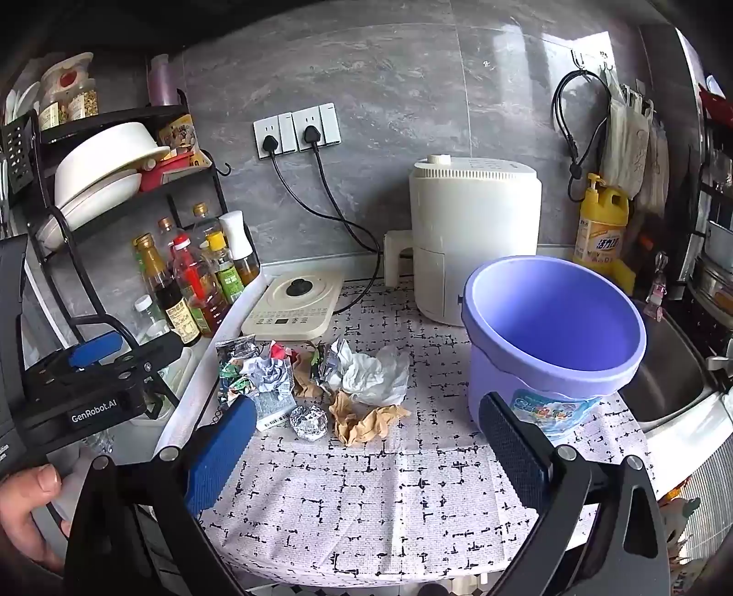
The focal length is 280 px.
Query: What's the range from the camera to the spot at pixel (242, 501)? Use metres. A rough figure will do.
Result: about 0.26 m
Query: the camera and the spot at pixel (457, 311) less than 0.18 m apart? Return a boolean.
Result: false
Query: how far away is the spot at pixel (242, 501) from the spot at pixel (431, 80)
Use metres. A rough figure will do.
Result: about 0.74 m
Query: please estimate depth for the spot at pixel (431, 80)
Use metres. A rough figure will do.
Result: about 0.39 m
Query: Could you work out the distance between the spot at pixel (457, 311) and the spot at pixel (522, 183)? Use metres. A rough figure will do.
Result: about 0.22 m
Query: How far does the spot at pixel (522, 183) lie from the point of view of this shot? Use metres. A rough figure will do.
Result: about 0.30 m
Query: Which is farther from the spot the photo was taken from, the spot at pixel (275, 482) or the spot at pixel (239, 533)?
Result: the spot at pixel (275, 482)
